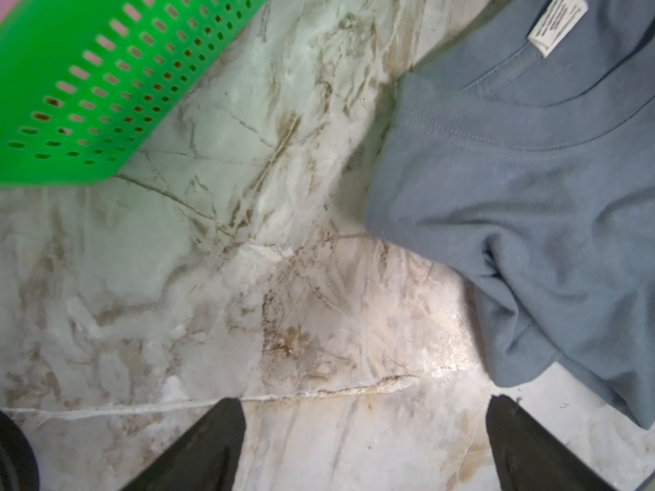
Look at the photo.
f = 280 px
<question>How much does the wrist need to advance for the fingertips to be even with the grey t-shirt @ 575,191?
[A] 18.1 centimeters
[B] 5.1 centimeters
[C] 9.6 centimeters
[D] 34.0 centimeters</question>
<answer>C</answer>
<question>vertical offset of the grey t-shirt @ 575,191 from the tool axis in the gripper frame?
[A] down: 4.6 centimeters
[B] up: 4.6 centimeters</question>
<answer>B</answer>
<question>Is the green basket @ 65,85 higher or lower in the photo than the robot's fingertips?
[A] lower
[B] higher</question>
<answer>B</answer>
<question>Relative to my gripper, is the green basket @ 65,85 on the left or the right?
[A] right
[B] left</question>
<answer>B</answer>
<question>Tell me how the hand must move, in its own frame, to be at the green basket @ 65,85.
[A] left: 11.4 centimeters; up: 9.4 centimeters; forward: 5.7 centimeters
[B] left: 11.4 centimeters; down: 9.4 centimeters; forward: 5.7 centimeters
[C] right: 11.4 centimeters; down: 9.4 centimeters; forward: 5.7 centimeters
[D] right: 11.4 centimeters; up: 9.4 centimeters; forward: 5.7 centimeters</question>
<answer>A</answer>
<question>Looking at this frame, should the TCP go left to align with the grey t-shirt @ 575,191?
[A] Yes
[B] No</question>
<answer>B</answer>
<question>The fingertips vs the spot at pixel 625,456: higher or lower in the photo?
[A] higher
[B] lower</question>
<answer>A</answer>
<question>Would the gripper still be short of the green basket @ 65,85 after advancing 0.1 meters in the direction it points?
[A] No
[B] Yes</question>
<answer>A</answer>
